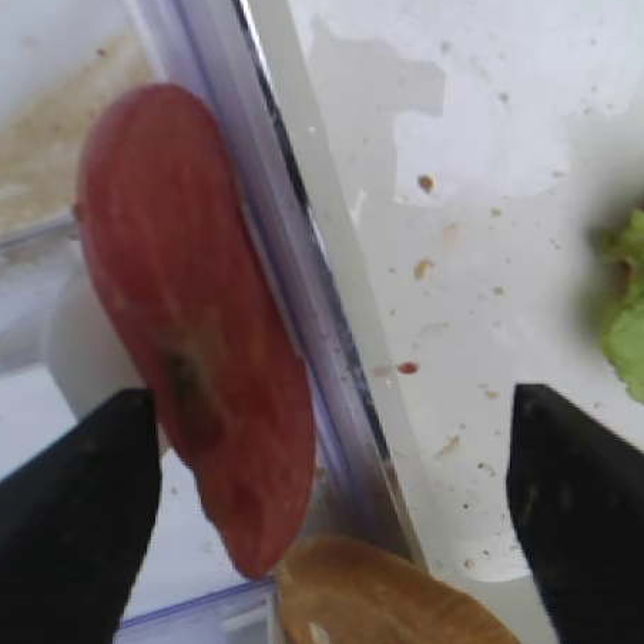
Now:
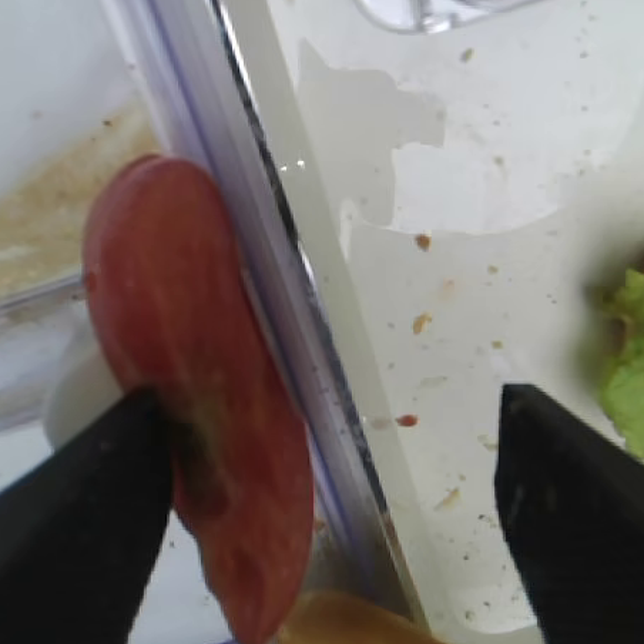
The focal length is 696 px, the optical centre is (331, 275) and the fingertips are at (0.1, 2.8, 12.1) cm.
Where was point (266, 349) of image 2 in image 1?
[266, 286]
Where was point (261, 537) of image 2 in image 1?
[261, 469]
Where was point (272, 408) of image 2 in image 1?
[272, 344]
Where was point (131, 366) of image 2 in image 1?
[120, 297]
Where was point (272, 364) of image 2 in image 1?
[273, 301]
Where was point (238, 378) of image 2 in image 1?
[235, 312]
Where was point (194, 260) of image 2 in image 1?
[186, 188]
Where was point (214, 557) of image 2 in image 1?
[211, 487]
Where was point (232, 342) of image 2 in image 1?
[232, 272]
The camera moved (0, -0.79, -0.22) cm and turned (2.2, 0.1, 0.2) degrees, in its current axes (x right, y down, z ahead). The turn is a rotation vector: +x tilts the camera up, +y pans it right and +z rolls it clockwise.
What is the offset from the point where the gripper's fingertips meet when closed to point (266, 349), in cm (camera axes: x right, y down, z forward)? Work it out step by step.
Match in image 1: (266, 286)
Lens distortion: small
With the camera's turn undone = (266, 286) rotated by (-2.2, -0.1, -0.2) degrees = (265, 313)
Disparity in y = 313 − 349 = -36 px
Pixels from centre = 313 − 275 = 38 px
Depth = (focal length × move down − pixels from centre × move ahead) / disparity = (696 × (-0.79) − 38 × (-0.22)) / (-36) = (-549.84 − (-8.36)) / (-36) = -541.48 / (-36) = 15.0 cm
Right of the camera = (x − centre x) × depth / focal length = (266 − 331) × 15.0 / 696 = -1.4 cm
Down from the camera = (y − centre y) × depth / focal length = (349 − 275) × 15.0 / 696 = 1.6 cm
Offset = (right, down, depth) − fingertips = (-1.4, 1.6, 15.0) − (0.1, 2.8, 12.1) = (-1.5, -1.2, 2.9) cm
Is that point where the fingertips would close? no
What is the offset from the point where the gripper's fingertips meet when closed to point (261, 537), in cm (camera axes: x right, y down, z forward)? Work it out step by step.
Match in image 1: (261, 469)
Lens distortion: small
With the camera's turn undone = (261, 469) rotated by (-2.2, -0.1, -0.2) degrees = (260, 498)
Disparity in y = 498 − 537 = -39 px
Pixels from centre = 498 − 275 = 223 px
Depth = (focal length × move down − pixels from centre × move ahead) / disparity = (696 × (-0.79) − 223 × (-0.22)) / (-39) = (-549.84 − (-49.06)) / (-39) = -500.78 / (-39) = 12.8 cm
Right of the camera = (x − centre x) × depth / focal length = (261 − 331) × 12.8 / 696 = -1.3 cm
Down from the camera = (y − centre y) × depth / focal length = (537 − 275) × 12.8 / 696 = 4.8 cm
Offset = (right, down, depth) − fingertips = (-1.3, 4.8, 12.8) − (0.1, 2.8, 12.1) = (-1.4, 2.0, 0.7) cm
Is that point where the fingertips would close? no
